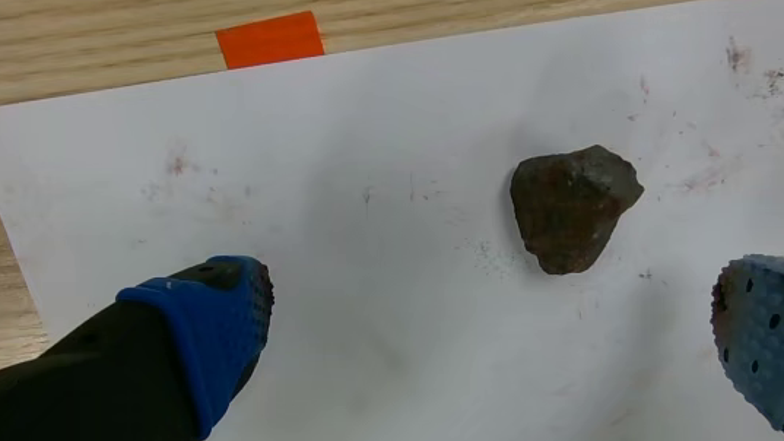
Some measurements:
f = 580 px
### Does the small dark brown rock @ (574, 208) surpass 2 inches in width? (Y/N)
N

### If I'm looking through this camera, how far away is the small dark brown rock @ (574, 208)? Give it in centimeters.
11.2 centimeters or so.

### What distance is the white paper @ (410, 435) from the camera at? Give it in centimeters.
I'd say 15.3 centimeters.

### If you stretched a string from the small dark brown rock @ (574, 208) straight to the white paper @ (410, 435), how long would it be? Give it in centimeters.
Estimated: 7.7 centimeters.

